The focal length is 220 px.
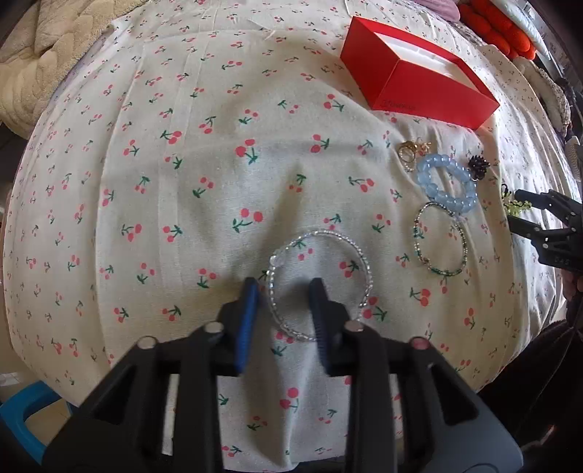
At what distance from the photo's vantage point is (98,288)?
0.368 feet

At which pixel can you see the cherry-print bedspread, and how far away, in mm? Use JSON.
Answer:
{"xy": [204, 189], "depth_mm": 127}

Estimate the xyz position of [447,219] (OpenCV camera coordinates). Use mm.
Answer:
(134, -8, 145)

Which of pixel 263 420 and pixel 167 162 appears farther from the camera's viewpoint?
pixel 167 162

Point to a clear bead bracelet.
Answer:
(359, 250)

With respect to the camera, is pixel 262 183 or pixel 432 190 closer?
pixel 262 183

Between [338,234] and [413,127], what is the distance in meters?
0.133

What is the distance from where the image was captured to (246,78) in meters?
0.155

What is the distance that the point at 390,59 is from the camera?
119mm

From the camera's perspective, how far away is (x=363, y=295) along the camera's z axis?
12.3 centimetres

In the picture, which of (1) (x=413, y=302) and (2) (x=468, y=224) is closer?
(1) (x=413, y=302)

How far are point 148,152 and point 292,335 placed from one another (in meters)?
0.156

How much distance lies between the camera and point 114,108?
15.1 centimetres

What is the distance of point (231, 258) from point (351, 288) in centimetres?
7.1

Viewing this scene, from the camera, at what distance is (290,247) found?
0.124 metres

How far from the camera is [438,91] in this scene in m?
0.135

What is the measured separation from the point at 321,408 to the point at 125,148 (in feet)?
0.761

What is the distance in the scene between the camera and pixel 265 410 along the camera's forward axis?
0.100 meters

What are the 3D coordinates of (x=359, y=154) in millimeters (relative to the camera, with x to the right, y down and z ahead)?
(54, -53, 145)
